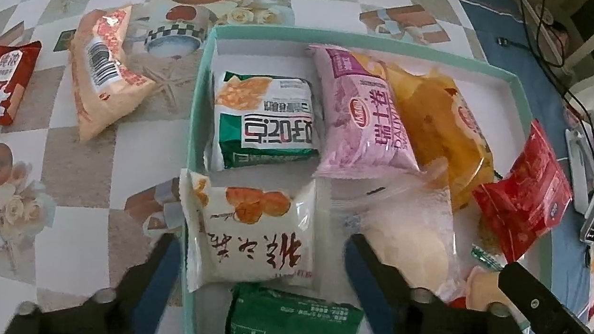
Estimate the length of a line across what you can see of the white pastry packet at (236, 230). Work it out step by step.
Physical size ≈ 6.3 cm
Endpoints: (188, 230), (313, 230)
Size in the image = 313 − 188 = 125 px
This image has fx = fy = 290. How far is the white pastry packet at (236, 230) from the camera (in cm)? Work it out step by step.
Depth = focal length × physical size ÷ size in the image = 290 × 6.3 ÷ 125 = 14.6 cm
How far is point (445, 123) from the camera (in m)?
0.155
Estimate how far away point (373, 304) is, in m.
0.079
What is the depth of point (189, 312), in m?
0.134
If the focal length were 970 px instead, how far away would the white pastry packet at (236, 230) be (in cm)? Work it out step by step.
Depth = focal length × physical size ÷ size in the image = 970 × 6.3 ÷ 125 = 48.9 cm
